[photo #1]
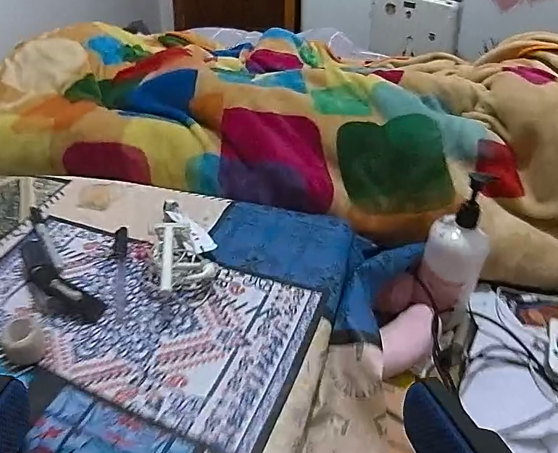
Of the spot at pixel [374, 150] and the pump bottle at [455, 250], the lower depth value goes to the pump bottle at [455, 250].
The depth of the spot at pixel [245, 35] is 123 centimetres.
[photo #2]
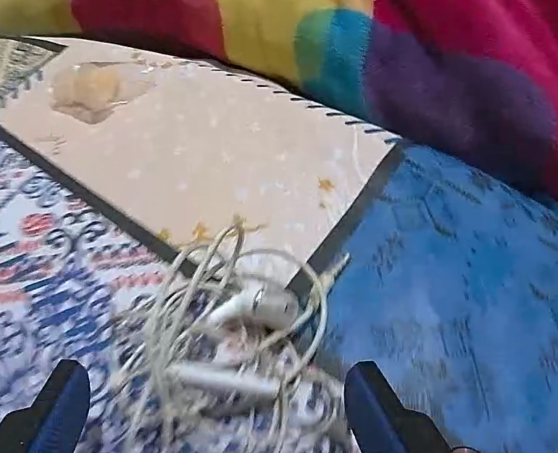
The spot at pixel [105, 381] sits 13 centimetres from the camera.
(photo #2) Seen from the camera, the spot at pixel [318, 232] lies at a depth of 17 centimetres.
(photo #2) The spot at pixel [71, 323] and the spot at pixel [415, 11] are 24 centimetres apart.
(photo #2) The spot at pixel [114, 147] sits 20 centimetres from the camera.
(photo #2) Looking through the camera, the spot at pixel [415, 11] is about 23 centimetres away.
